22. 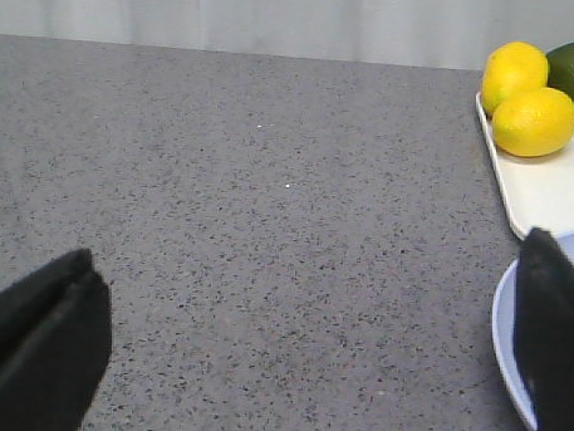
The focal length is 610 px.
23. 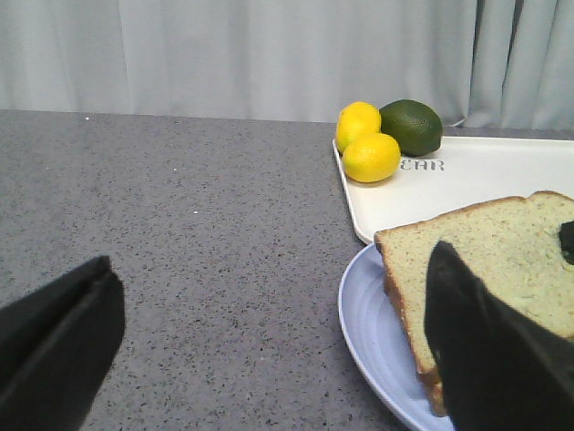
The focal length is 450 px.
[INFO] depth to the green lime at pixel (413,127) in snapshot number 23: 22.3 inches
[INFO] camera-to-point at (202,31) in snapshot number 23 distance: 24.6 inches
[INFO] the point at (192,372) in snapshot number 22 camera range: 12.9 inches
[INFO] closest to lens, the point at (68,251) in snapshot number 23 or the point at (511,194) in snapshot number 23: the point at (68,251) in snapshot number 23
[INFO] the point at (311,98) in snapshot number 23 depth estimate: 27.0 inches
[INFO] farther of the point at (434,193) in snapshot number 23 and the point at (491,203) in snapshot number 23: the point at (434,193) in snapshot number 23
